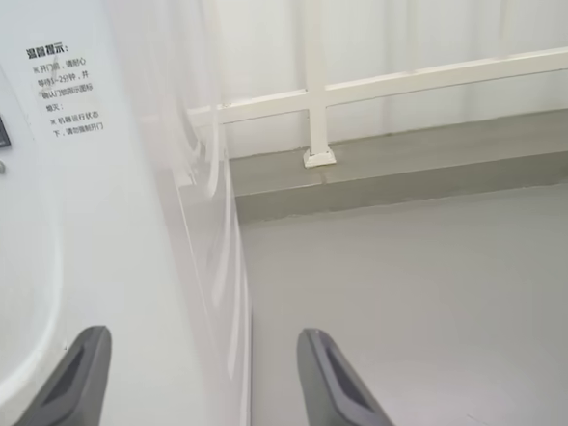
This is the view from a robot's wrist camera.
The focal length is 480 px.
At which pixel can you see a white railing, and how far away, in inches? (488, 67), 47.9 inches
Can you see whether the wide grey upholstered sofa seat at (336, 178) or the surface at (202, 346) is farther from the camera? I can't find the wide grey upholstered sofa seat in this picture.
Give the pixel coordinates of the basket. This photo doesn't show any basket.
